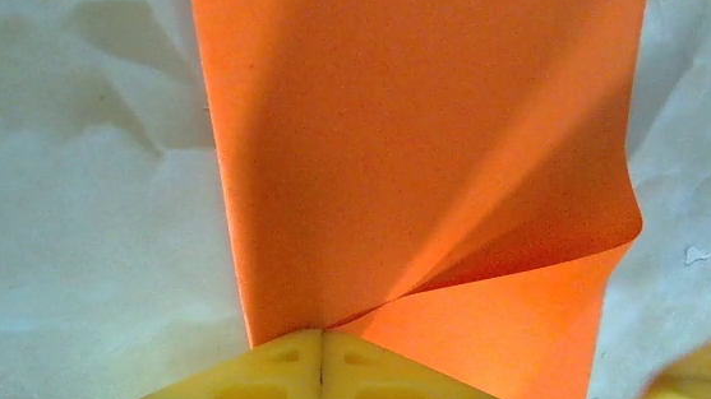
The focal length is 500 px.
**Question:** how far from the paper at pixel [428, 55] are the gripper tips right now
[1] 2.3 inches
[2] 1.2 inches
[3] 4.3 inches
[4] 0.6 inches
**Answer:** [1] 2.3 inches

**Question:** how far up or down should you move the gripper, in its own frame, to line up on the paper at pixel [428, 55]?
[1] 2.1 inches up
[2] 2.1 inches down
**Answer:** [1] 2.1 inches up

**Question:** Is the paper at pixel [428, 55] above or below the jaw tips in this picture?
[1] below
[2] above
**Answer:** [2] above

